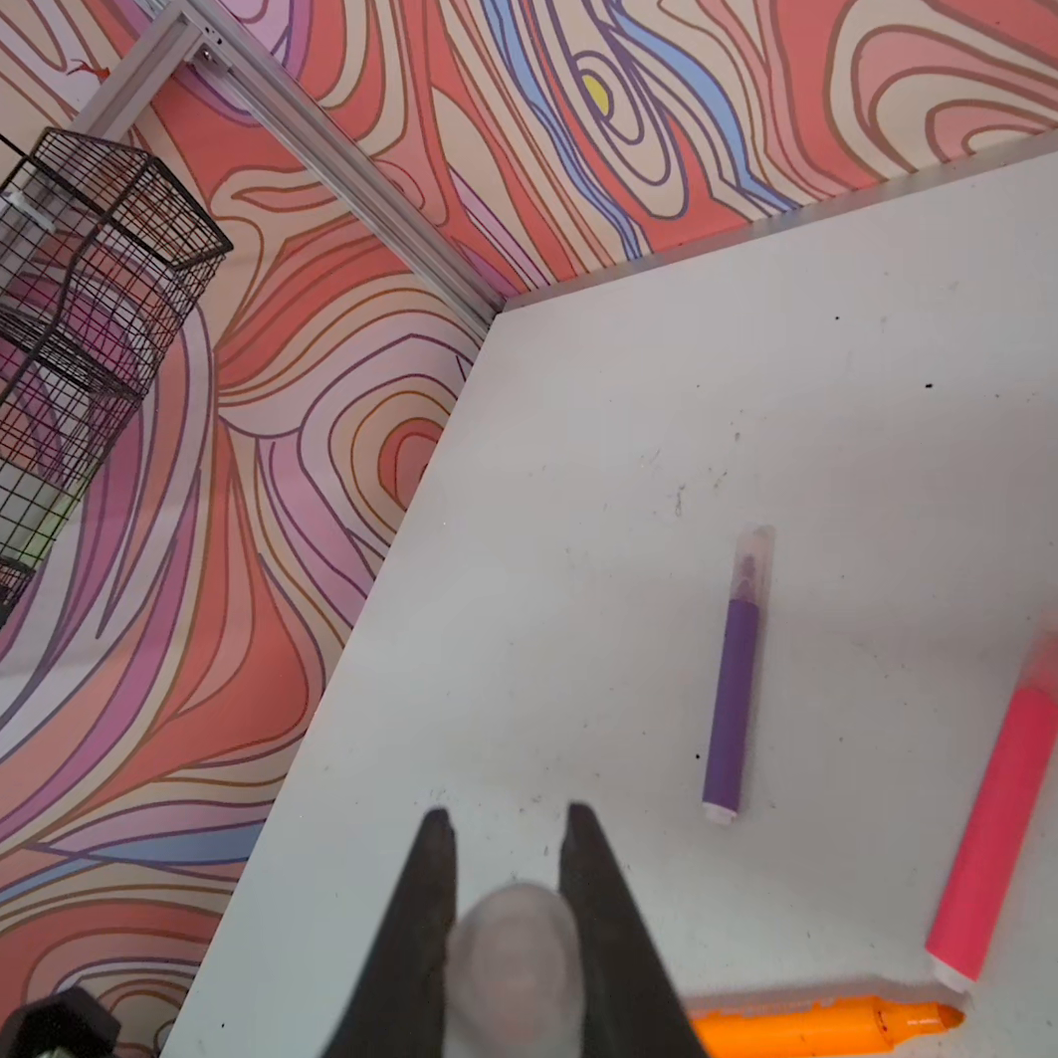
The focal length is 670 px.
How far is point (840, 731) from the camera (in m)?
0.290
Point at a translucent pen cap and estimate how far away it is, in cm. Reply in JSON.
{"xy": [514, 952], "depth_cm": 6.7}
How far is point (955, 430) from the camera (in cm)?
32.2
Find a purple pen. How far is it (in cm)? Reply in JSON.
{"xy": [736, 693], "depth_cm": 32.1}
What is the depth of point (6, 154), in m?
0.500
